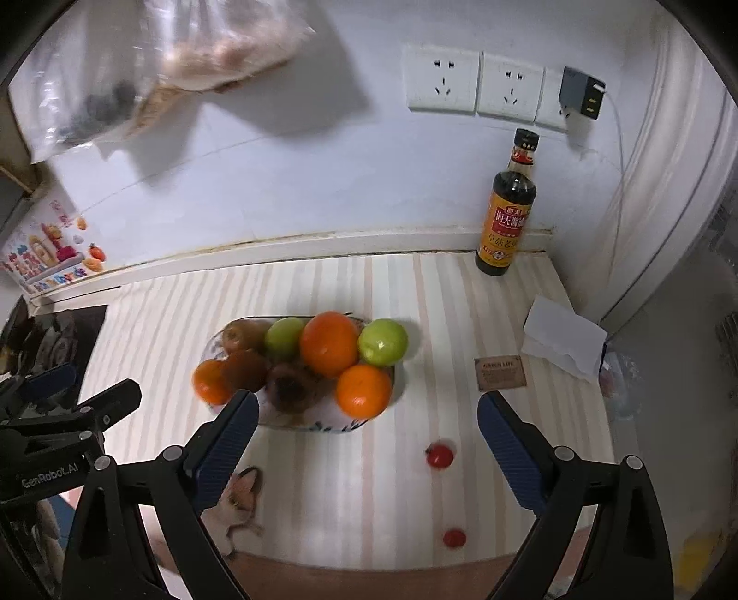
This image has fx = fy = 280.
Estimate how far pixel column 571, row 268 lies from pixel column 610, row 298 in the physical scene. Answer: 0.099 metres.
pixel column 406, row 305 further than 0.28 metres from cam
Answer yes or no. Answer: Yes.
Which one is closer to the lens, pixel column 482, row 495 or pixel column 610, row 298, in this image? Answer: Pixel column 482, row 495.
From this vantage point, how far off is pixel column 298, row 432? Answer: 0.336 metres.
